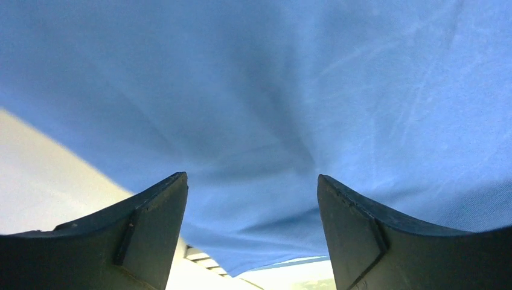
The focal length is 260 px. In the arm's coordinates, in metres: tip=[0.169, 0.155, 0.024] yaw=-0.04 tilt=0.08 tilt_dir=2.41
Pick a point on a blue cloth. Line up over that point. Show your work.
Blue cloth: at (260, 93)
Where the gripper would land: (253, 156)
Error right in the image ≈ 0.004 m
Error up in the image ≈ 0.047 m
Image right, in the arm's axes = (cos(yaw), sin(yaw)) = (cos(-0.04), sin(-0.04)) = (0.999, -0.040)
Image up, in the arm's axes = (-sin(yaw), cos(yaw)) = (0.040, 0.999)
Move = error right · image right + error up · image up = 0.004 · (0.999, -0.040) + 0.047 · (0.040, 0.999) = (0.006, 0.047) m
New position = tip + move = (0.169, 0.155) + (0.006, 0.047) = (0.175, 0.202) m
Distance to move = √(0.006² + 0.047²) = 0.047 m
Already lined up (within 0.02 m)? 0.047 ≥ 0.02, so no
